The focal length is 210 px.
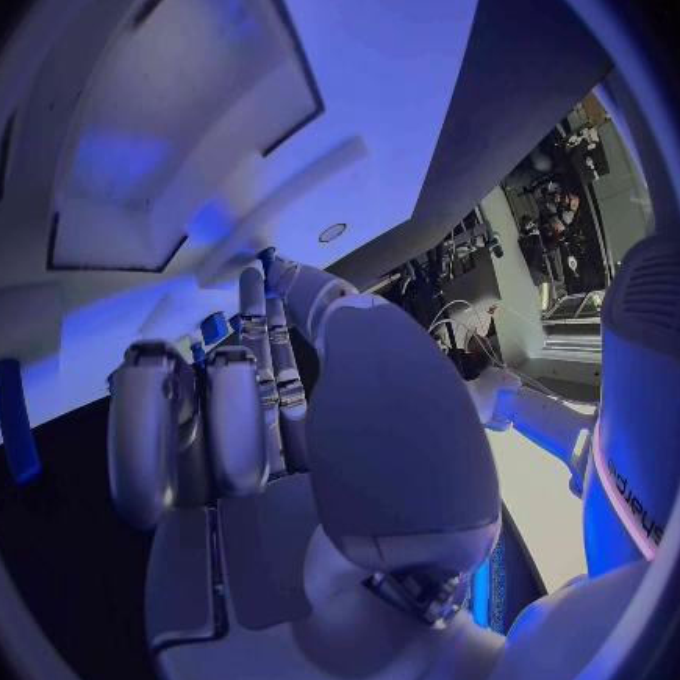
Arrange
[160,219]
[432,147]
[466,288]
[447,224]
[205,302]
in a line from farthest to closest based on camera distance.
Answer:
[466,288]
[447,224]
[205,302]
[432,147]
[160,219]

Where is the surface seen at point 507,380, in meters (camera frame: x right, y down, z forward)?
(0.391, 0.072, 0.402)

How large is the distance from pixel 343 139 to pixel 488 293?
160.7cm

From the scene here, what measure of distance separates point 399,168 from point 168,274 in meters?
0.15

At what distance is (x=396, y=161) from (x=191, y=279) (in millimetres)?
136

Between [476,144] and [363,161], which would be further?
[476,144]

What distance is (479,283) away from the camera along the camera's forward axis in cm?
129.0

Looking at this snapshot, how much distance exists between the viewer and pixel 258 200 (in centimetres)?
8.5

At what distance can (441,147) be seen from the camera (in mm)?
114

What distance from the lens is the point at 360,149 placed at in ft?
0.27

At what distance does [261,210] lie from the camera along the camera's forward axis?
0.09m

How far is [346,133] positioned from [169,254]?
77 mm

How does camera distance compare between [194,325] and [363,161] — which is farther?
[194,325]

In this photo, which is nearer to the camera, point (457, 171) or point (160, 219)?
point (160, 219)

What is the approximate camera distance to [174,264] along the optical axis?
0.08m

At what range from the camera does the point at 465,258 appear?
1.30 m

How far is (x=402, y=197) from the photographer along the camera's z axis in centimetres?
16.6

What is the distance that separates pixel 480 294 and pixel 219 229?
1613 mm

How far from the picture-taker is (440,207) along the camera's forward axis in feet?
0.82

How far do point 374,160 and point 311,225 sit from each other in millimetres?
49

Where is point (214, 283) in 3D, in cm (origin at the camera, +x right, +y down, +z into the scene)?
(-7.8, -2.9, 11.7)

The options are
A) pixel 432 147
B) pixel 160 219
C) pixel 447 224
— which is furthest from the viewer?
pixel 447 224

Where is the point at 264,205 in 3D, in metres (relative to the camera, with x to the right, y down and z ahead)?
(-0.035, -0.052, 0.089)
